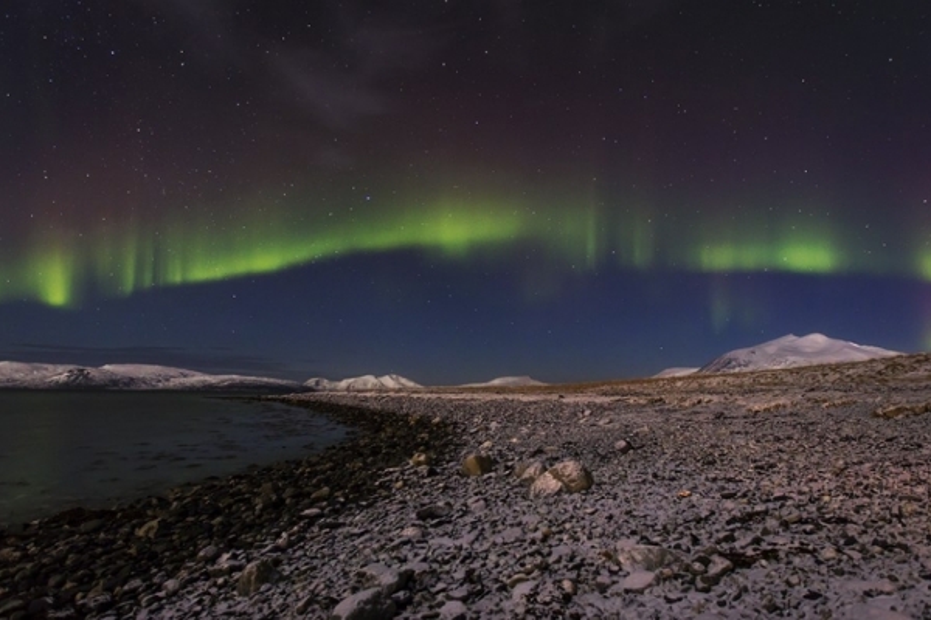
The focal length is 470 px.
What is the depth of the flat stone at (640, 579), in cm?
466.4
